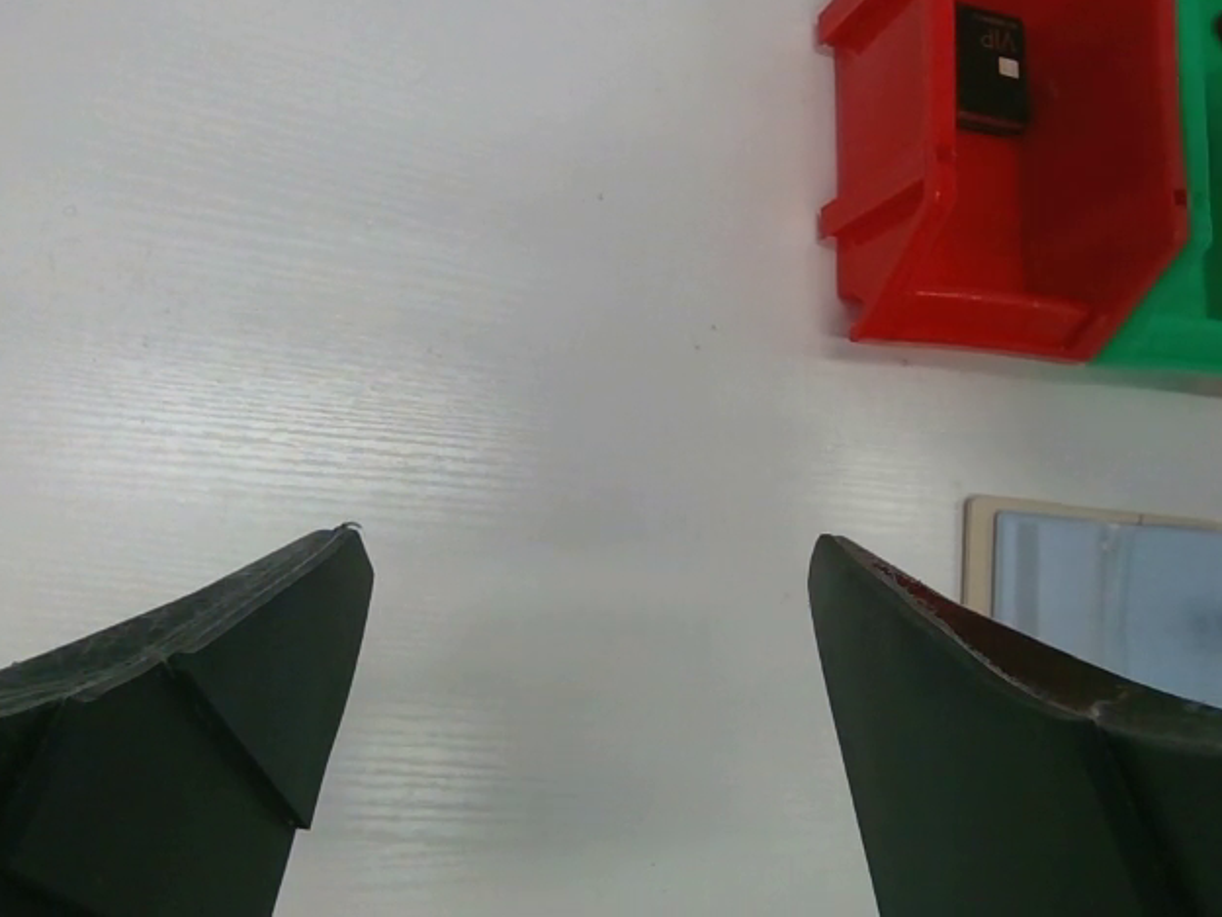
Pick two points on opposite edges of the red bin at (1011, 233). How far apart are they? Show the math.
Real size ≈ 13.0 cm
Edges: (839, 170), (1183, 170)
Size in the image = 1183 - 839 = 344 px
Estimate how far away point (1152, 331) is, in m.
0.360
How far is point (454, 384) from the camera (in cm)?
31.3
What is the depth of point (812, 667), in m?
0.347
